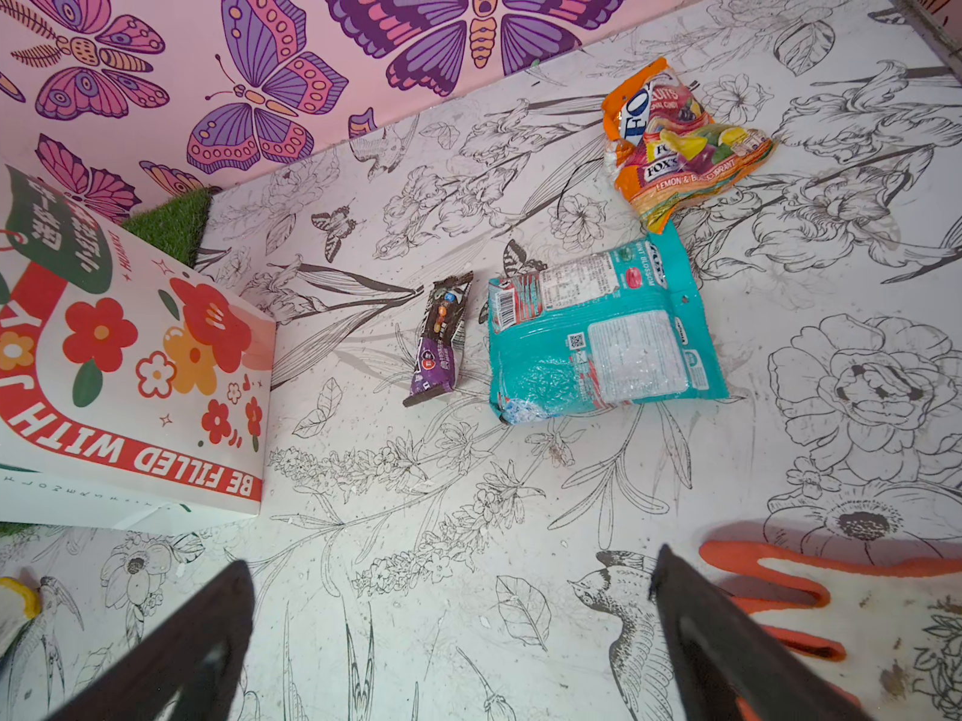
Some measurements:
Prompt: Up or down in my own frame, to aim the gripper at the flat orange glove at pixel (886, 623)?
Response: Down

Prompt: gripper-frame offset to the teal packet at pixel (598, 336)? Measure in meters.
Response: Right 0.108 meters, down 0.039 meters, forward 0.219 meters

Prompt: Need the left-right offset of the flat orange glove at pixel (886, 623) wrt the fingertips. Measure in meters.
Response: Right 0.217 meters

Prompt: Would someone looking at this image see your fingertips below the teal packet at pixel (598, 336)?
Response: Yes

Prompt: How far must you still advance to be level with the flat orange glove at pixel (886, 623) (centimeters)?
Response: 6.6 centimeters

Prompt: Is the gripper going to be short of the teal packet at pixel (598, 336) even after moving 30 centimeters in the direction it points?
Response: No

